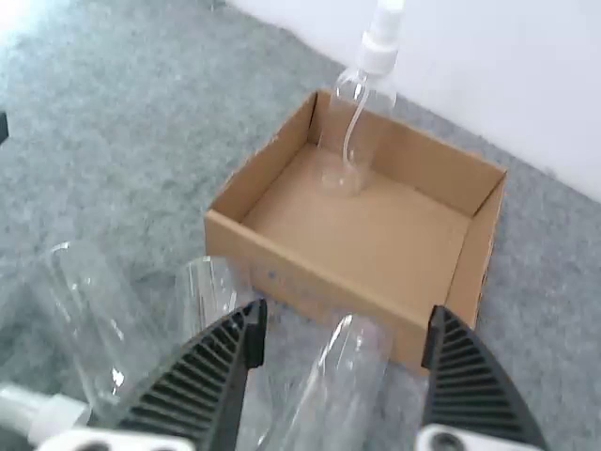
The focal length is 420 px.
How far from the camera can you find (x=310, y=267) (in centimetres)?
25.1

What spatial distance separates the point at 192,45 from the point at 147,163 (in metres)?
0.178

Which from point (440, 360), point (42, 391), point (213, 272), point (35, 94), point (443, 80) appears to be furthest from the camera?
point (443, 80)

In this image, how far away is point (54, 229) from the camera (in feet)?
0.946

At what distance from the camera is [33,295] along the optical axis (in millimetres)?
241

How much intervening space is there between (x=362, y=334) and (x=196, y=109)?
10.14 inches

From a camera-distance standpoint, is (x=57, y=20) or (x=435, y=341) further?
(x=57, y=20)

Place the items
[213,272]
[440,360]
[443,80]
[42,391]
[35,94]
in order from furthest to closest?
1. [443,80]
2. [35,94]
3. [213,272]
4. [42,391]
5. [440,360]

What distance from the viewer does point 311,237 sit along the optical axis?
33.8 cm

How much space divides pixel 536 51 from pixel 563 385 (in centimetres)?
29.0

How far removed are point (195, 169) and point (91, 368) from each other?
17.2 centimetres

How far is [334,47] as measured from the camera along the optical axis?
0.490 meters

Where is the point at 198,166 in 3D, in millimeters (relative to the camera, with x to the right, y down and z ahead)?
(-90, -49, 346)

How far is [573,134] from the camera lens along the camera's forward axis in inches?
16.52

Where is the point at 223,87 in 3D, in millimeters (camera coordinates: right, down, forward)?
(-84, -137, 419)

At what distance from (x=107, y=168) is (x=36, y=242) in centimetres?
7.4

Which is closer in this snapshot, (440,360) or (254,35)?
(440,360)

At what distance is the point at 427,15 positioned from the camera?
0.419 metres

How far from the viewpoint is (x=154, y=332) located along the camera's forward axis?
0.788 ft

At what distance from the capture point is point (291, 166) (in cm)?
37.9

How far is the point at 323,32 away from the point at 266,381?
398 millimetres

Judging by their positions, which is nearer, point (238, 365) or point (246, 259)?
point (238, 365)

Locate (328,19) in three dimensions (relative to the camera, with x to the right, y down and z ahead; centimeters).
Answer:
(2.1, -23.0, 47.2)
